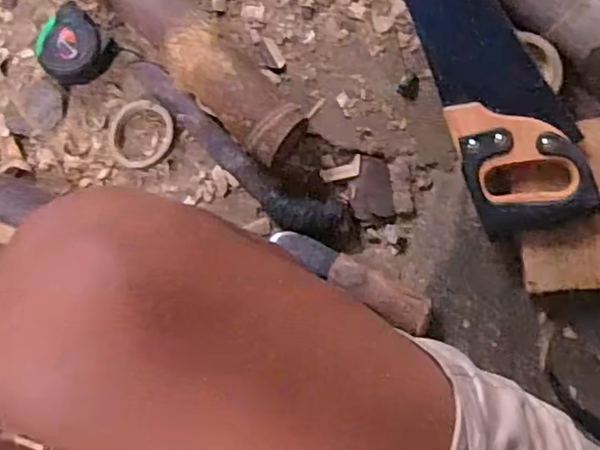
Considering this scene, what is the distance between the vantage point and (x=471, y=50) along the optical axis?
1.984ft

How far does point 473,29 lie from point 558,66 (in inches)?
3.66

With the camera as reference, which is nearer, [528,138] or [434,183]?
[528,138]

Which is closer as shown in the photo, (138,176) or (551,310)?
(551,310)

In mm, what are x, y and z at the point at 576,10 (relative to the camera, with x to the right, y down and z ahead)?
(277, -215, 583)

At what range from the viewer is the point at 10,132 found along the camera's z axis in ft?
2.443

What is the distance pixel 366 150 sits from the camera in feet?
2.212

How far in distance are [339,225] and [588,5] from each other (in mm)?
342

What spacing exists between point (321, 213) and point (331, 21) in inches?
8.68

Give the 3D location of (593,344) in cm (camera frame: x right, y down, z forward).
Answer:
(30.0, 12.1, 62.1)

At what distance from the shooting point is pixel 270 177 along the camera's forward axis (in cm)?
67.9

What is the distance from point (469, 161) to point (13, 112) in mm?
536

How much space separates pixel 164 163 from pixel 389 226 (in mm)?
268

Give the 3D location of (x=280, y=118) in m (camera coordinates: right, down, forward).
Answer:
(-0.019, -0.112, 0.636)

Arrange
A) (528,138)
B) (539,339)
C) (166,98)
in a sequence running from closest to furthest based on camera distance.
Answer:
(528,138) → (539,339) → (166,98)

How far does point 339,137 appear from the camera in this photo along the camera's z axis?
2.218 feet

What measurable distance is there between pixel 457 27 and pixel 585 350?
13.92 inches

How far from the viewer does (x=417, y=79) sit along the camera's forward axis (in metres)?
0.667

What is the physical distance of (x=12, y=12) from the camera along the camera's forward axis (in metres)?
0.759

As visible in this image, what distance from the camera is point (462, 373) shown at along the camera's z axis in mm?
358

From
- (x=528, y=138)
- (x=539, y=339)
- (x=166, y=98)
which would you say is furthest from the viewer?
(x=166, y=98)

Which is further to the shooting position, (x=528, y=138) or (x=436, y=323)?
(x=436, y=323)

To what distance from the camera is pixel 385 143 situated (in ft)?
2.207
